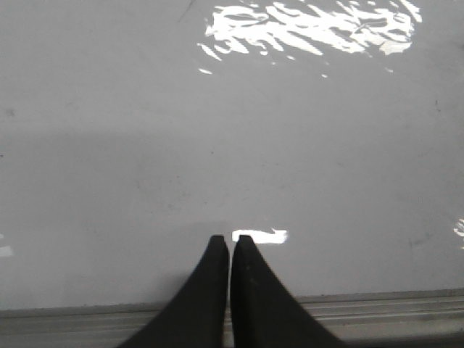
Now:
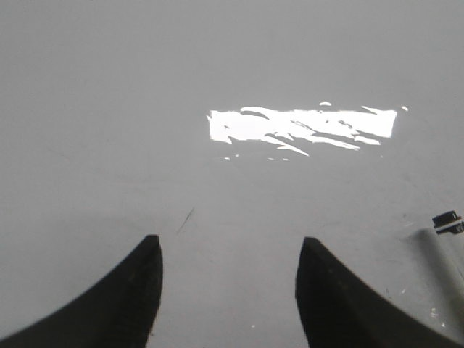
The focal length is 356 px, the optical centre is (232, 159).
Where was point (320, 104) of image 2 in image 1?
out of view
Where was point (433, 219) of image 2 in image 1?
out of view
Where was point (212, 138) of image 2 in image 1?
out of view
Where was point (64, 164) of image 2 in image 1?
out of view
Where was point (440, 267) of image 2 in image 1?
out of view
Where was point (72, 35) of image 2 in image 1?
out of view
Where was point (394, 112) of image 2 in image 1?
out of view
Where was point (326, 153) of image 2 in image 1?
out of view
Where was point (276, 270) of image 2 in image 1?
[302, 72]
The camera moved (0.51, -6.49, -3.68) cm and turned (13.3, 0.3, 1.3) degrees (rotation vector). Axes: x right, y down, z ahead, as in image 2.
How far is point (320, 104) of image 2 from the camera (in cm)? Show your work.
In image 1: out of view, so can't triangulate
Estimated depth ≈ 24.0 cm
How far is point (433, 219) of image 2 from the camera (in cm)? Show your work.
In image 1: out of view, so can't triangulate
Estimated depth ≈ 20.8 cm
